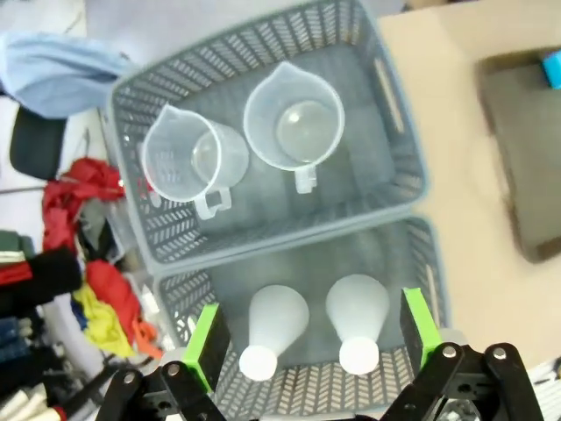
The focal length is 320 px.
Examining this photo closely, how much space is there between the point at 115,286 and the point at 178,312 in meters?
1.188

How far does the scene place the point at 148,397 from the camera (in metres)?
0.090

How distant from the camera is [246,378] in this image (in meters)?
0.444

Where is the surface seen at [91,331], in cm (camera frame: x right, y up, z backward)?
(-94.7, -57.2, -130.7)

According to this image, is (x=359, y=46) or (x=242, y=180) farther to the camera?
(x=242, y=180)

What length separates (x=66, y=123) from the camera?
1.117 meters

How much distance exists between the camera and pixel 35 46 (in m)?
0.746

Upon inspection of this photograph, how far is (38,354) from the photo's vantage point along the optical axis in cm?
161.7

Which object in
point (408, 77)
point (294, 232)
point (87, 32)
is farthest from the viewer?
point (87, 32)

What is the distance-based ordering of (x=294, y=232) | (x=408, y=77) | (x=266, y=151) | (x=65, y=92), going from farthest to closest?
1. (x=65, y=92)
2. (x=408, y=77)
3. (x=266, y=151)
4. (x=294, y=232)

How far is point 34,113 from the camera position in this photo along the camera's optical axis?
1.080 m

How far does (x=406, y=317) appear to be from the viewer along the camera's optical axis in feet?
0.418

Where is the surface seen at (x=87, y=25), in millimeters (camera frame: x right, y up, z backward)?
(-1189, 1152, -1425)

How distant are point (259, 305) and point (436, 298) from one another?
21.7cm

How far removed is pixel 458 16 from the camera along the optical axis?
339 mm

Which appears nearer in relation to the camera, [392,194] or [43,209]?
[392,194]

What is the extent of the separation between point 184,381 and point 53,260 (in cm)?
138.9

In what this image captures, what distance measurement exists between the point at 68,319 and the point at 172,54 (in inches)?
84.69

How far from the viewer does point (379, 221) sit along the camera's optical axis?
0.279m

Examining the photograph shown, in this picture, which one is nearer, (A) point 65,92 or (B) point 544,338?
(B) point 544,338

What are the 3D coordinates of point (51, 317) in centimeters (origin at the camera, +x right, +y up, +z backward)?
(-167.0, -73.8, -178.1)

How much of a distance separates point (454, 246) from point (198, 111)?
40.1 centimetres

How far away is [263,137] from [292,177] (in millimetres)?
79
